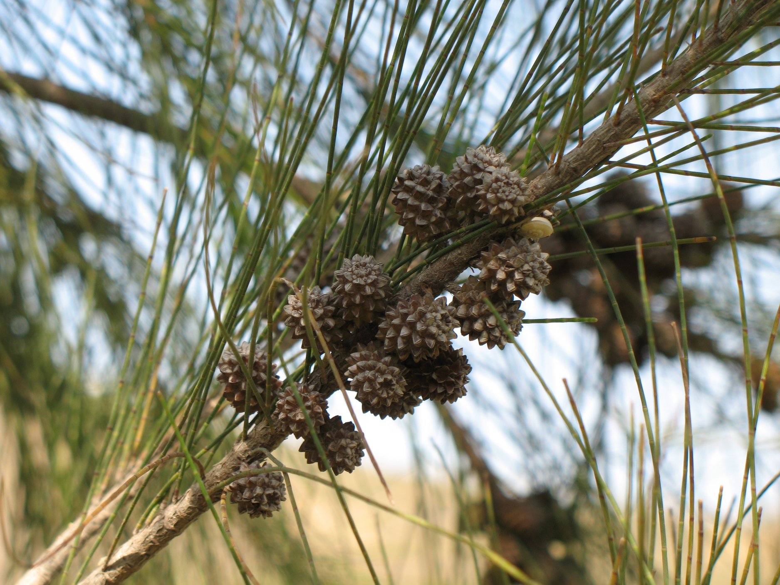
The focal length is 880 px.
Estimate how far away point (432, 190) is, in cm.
17.3
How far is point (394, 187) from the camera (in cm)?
17.9
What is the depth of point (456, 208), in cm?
17.4
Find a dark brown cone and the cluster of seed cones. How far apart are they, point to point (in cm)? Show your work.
Dark brown cone: at (418, 328), depth: about 16.4 cm
Cluster of seed cones: at (395, 321), depth: about 16.7 cm
Offset in the image plane: about 0.4 cm
Depth offset = 16.7 - 16.4 = 0.3 cm
Straight-line distance = sqrt(offset in the image plane^2 + depth offset^2) = sqrt(0.4^2 + 0.3^2) = 0.5 cm
